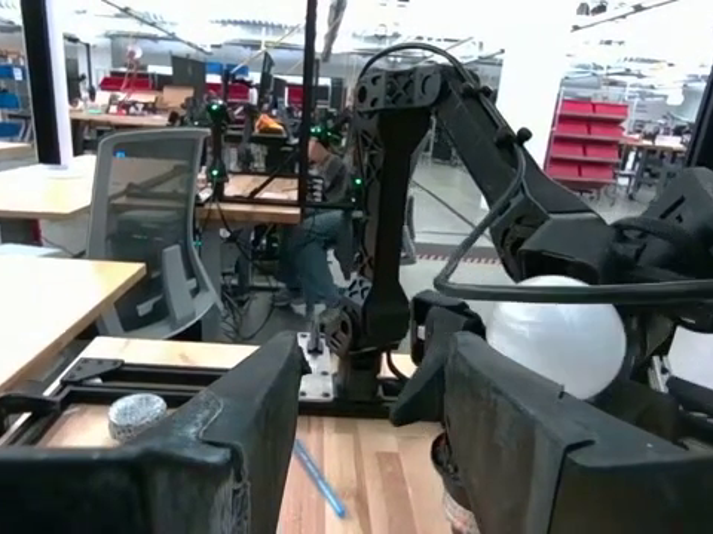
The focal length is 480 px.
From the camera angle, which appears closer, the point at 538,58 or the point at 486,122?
the point at 486,122

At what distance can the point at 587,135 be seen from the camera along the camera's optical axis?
5.205m

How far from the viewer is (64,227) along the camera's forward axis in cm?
170.1

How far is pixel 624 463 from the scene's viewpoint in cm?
4.9

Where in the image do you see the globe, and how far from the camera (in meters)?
(557,334), 0.239 meters

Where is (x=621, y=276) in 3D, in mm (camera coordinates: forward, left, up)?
(265, -142, -5)

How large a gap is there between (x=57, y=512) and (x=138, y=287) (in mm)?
1513

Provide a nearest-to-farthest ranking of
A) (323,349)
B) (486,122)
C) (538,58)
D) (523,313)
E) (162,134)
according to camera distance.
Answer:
(523,313) < (486,122) < (323,349) < (162,134) < (538,58)

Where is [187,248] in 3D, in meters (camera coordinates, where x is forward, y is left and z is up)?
(1.635, 0.584, 0.064)

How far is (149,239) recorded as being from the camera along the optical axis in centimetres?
146.0

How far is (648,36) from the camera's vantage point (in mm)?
4852

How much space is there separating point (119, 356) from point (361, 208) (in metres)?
0.432

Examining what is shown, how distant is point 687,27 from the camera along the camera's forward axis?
4770mm

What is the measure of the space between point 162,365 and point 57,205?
144.9cm

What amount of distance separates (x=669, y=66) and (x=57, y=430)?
5.975m

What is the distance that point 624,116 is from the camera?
199.89 inches

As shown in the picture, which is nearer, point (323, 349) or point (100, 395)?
point (100, 395)

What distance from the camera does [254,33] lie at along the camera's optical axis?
181.13 inches
